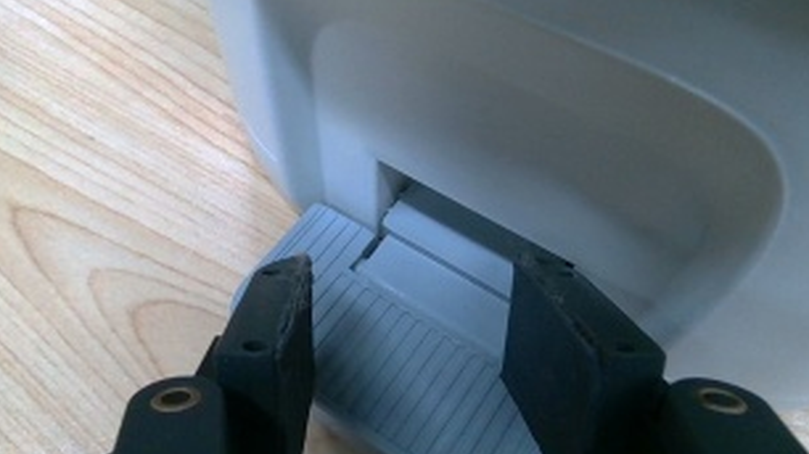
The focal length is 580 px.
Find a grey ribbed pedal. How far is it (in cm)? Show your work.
Position in the image: (413, 391)
Opposite edges: (336, 423), (439, 325)
Size in the image = √((439 - 336)² + (423 - 325)²) = 142 px
Actual size ≈ 2.5 cm
Depth = focal length × actual size / size in the image = 580 × 2.5 / 142 = 10.2 cm
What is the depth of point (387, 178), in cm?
11.4
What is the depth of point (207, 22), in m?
0.181
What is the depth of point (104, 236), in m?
0.139
